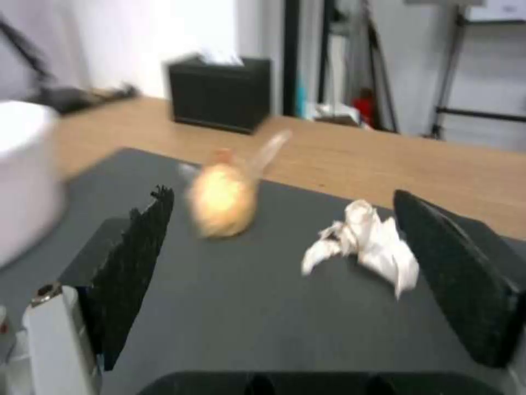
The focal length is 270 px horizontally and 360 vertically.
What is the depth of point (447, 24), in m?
2.18
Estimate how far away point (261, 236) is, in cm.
32.6
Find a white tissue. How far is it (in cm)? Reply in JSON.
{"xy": [367, 237], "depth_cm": 27.1}
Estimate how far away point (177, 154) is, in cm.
49.7
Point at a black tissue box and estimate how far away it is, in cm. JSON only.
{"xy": [218, 96], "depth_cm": 56.1}
